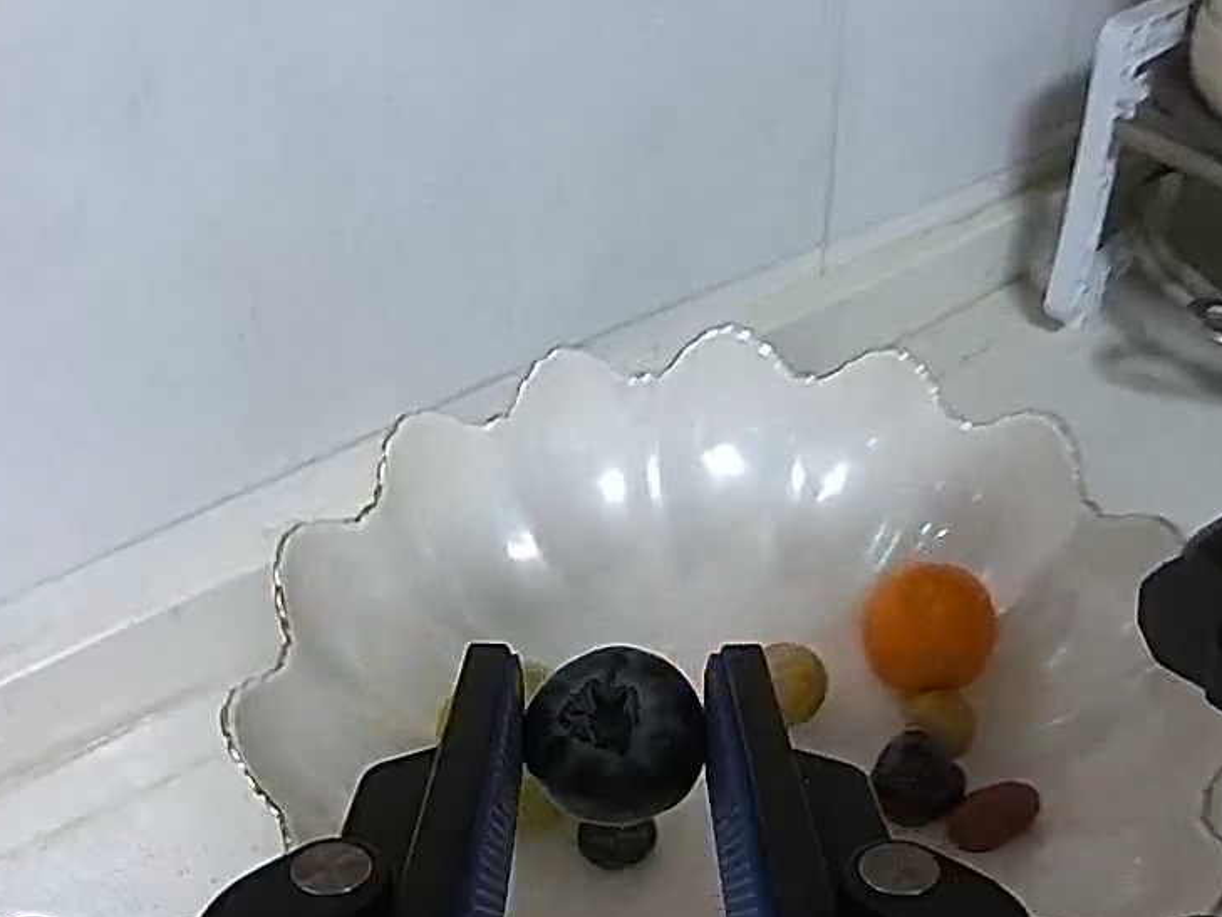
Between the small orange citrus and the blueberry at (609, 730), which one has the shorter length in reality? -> blueberry
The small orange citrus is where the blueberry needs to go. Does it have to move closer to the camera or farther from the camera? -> farther
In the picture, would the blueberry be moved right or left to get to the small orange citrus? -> right
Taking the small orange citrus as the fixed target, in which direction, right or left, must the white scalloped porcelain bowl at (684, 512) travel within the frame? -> right
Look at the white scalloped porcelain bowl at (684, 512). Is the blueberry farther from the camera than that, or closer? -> closer
